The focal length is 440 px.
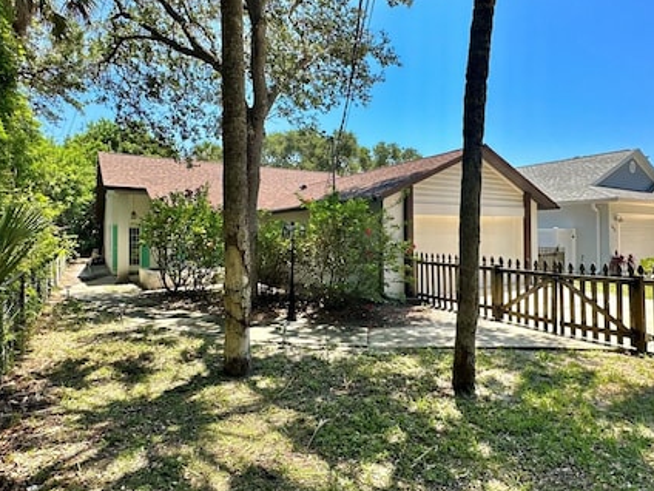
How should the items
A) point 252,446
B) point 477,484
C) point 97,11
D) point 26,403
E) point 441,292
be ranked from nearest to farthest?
1. point 477,484
2. point 252,446
3. point 26,403
4. point 97,11
5. point 441,292

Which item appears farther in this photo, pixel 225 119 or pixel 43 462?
pixel 225 119

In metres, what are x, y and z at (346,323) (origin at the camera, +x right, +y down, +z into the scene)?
(0.39, 1.49, 8.51)

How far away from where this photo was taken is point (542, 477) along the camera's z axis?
3.14m

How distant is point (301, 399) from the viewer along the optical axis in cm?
471

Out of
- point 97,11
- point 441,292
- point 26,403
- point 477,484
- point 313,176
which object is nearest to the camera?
point 477,484

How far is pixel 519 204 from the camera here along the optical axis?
43.4 feet

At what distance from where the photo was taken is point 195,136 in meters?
12.2

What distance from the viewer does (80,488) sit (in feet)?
10.3

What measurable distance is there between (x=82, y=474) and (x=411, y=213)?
930 cm

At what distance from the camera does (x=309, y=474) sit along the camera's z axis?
3.24 meters

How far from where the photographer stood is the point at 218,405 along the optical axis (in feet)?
15.0

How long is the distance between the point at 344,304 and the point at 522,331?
3.57 meters

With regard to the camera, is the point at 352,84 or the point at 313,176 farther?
the point at 313,176

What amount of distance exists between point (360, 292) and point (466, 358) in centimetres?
464

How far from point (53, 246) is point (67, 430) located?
3.37 metres

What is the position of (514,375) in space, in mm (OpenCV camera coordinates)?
(2288, 1578, 5276)

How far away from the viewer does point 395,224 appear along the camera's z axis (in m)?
11.2

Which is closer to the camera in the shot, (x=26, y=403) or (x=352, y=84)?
(x=26, y=403)

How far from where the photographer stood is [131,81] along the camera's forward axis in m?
11.2

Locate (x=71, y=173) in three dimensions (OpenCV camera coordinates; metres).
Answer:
(-11.85, -3.38, 20.96)

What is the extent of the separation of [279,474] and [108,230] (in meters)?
17.3

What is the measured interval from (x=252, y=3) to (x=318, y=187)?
9509 millimetres
